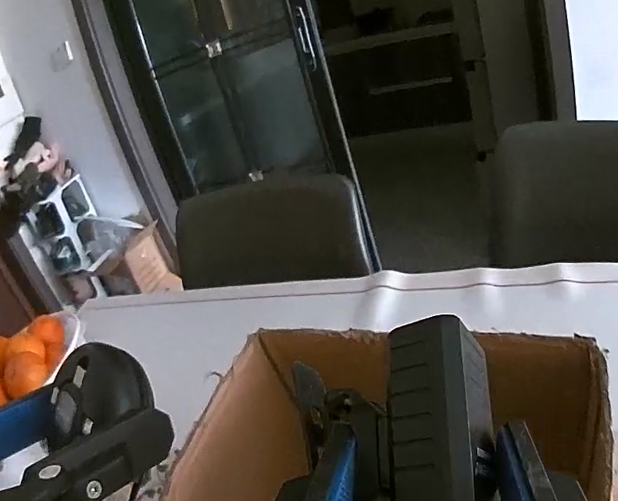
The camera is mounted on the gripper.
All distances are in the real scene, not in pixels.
What distance is there between the spot at (466, 196) and the spot at (207, 151)? Reply in plain English. Approximately 1.3 metres.
How far does the spot at (67, 256) lie from the point of view of this shot? Reply in plain English. That's 1.9 metres.
Work out how far the spot at (207, 151) is from the camera's viewpoint. Reply in plain English. 1.8 metres, roughly.
Tell me the distance from the viewpoint to the spot at (466, 196). Reply in plain English. 2.3 metres.
Which of the spot at (76, 204) and the spot at (612, 76) is at the greater distance from the camera? Reply in plain English. The spot at (76, 204) is the more distant one.
Measure the spot at (612, 76) to the spot at (154, 66), straight line. Reply in plain English. About 1.5 metres.
